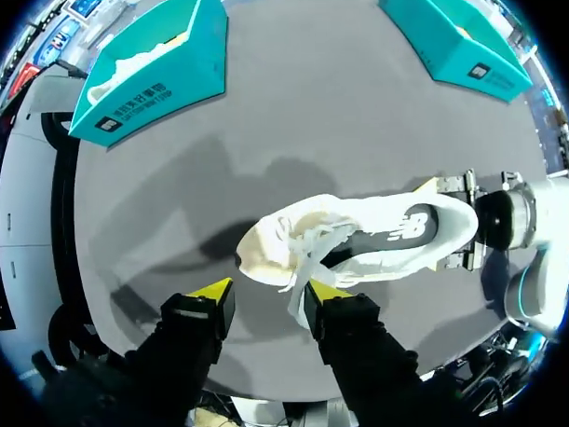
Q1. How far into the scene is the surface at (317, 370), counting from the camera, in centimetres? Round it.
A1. 26

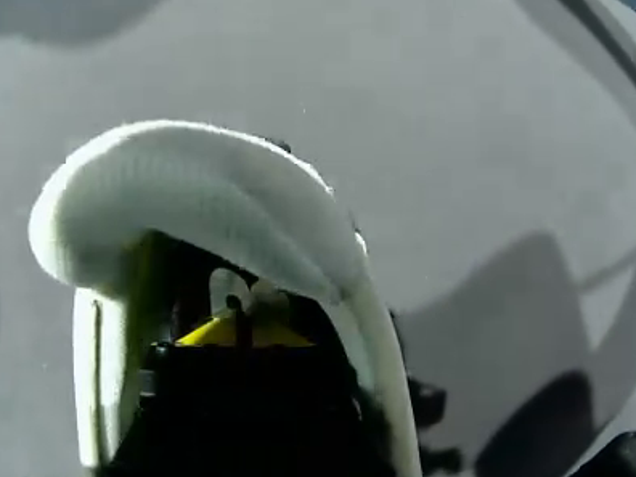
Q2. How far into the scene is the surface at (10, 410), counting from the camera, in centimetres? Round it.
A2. 12

